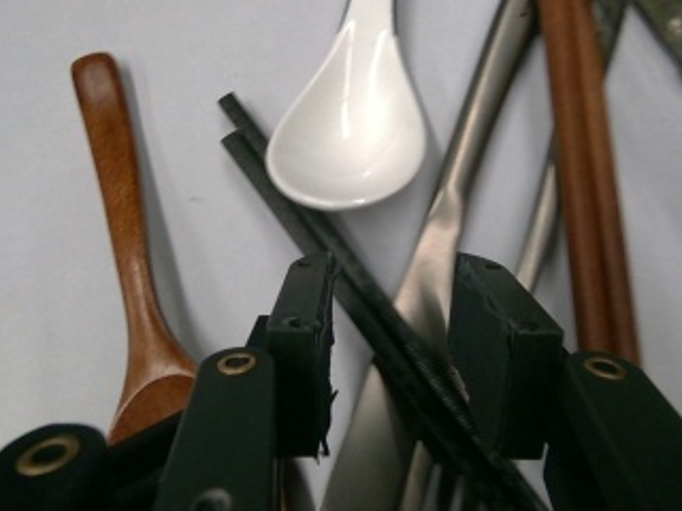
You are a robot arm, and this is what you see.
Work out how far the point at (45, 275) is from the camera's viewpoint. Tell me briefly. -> About 138 millimeters from the camera.
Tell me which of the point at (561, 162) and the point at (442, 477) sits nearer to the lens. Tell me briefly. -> The point at (442, 477) sits closer.
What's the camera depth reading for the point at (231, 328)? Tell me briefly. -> That's 125 millimeters.
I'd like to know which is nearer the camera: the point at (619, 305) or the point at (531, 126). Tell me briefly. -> The point at (619, 305).
